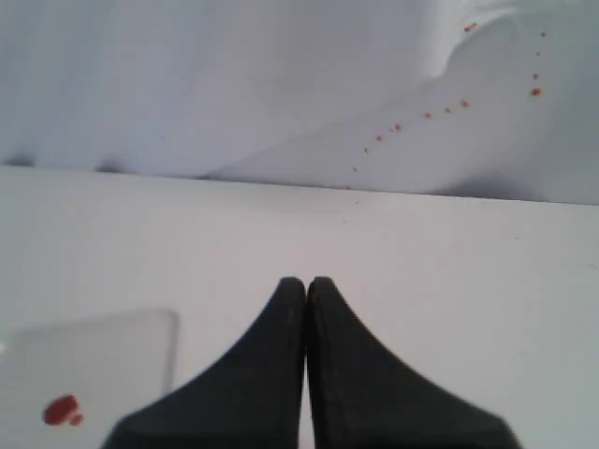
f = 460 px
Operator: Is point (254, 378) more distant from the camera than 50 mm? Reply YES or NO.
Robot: YES
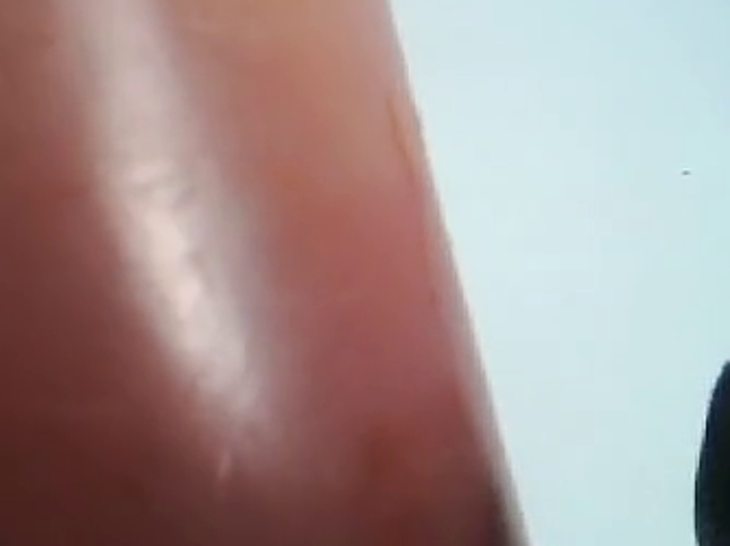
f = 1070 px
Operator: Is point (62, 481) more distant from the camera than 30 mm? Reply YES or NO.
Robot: YES
